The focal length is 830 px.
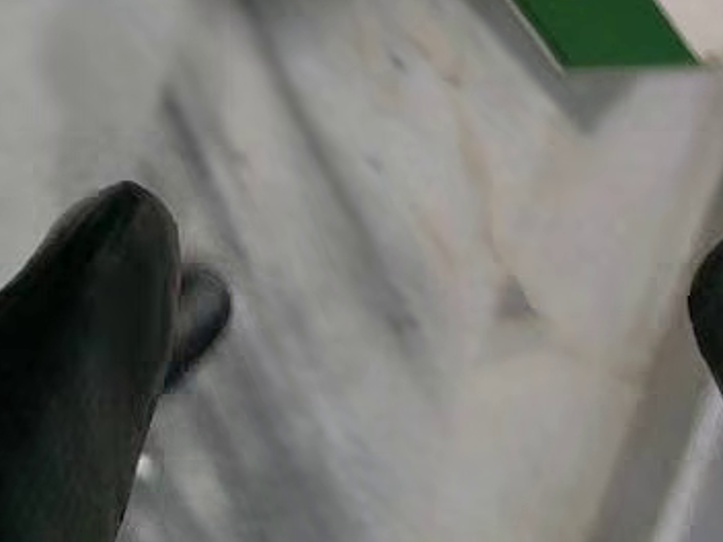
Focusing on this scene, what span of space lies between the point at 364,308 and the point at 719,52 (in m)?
0.337

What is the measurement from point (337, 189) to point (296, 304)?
10.1 centimetres

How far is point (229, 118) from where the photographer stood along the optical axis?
25.73 inches

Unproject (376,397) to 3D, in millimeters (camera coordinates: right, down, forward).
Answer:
(13, 108, 724)

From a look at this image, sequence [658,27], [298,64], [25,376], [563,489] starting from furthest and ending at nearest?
[563,489]
[298,64]
[658,27]
[25,376]

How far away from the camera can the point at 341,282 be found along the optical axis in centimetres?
70.0

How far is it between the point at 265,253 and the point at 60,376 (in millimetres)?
611

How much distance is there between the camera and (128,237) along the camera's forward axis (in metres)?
0.087

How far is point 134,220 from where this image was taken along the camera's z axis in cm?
9.0

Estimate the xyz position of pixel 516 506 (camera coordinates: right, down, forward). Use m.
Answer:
(0.142, 0.215, 0.779)

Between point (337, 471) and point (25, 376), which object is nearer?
point (25, 376)

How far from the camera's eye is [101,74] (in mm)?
623

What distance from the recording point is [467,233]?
0.722 m

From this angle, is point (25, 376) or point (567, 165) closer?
point (25, 376)

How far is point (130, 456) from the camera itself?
0.091m

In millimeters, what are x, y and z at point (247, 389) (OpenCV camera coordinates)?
(-94, 97, 692)

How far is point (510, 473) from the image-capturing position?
0.772 metres

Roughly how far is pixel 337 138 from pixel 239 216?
0.336 ft

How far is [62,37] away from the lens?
61.1cm

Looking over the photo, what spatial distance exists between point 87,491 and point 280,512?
667mm

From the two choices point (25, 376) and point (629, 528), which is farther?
point (629, 528)

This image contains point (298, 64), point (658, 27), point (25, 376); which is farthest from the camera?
point (298, 64)

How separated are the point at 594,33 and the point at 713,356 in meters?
0.565
